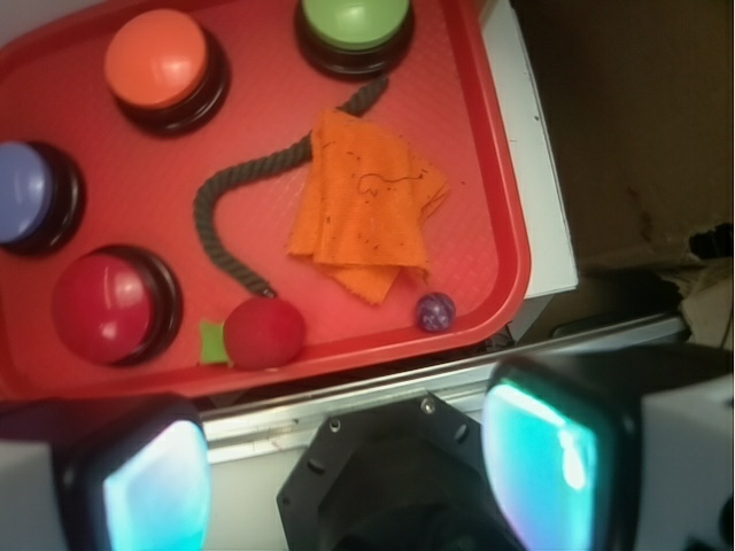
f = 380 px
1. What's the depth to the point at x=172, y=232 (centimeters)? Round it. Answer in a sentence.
Measured from the camera, the point at x=172, y=232 is 27 cm away.
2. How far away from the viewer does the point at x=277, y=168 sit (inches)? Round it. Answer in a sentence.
From the viewpoint of this photo, the point at x=277, y=168 is 10 in away.
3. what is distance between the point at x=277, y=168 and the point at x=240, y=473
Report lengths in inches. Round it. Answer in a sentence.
Measured point to point, the point at x=277, y=168 and the point at x=240, y=473 are 8 in apart.
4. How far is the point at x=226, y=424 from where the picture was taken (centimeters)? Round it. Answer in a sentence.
Seen from the camera, the point at x=226, y=424 lies at a depth of 25 cm.
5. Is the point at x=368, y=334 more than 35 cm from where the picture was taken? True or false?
false
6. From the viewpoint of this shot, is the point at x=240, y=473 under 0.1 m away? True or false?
false
